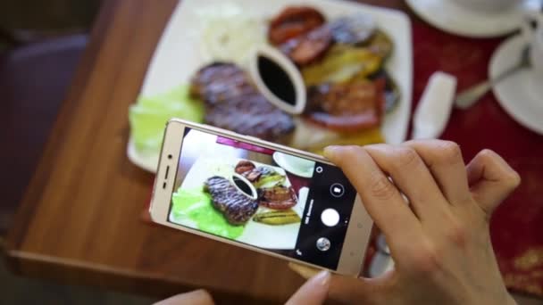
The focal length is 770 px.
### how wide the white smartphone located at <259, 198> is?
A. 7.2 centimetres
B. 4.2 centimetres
A

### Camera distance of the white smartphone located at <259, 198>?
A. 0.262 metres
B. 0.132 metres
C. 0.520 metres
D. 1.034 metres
C

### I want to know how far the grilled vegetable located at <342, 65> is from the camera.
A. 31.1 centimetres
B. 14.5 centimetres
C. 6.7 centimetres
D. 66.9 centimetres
D

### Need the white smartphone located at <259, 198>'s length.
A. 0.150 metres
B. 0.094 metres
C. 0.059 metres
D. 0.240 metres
A

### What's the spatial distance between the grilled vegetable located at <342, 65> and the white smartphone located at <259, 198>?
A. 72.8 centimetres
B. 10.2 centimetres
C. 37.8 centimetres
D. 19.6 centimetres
D

